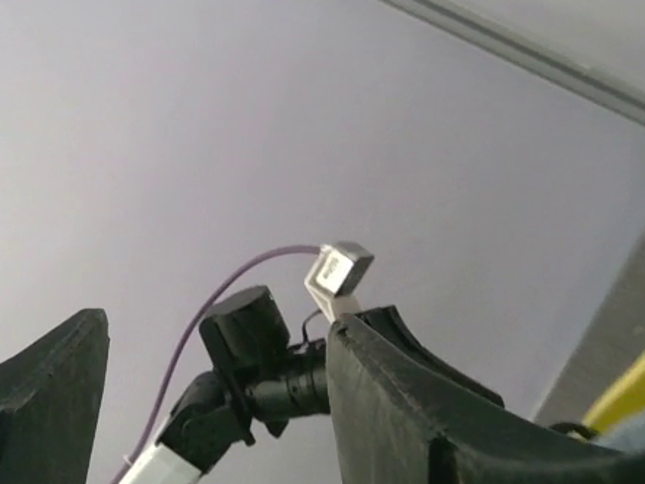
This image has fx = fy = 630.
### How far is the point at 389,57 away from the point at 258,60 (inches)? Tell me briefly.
Roughly 7.1 inches.

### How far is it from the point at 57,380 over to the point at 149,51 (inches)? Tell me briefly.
Roughly 33.3 inches in a straight line.

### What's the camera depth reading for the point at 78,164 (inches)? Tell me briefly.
Maybe 34.8 inches.

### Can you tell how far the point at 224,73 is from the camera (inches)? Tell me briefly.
34.6 inches.

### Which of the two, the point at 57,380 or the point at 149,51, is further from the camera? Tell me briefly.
The point at 149,51 sits farther back.

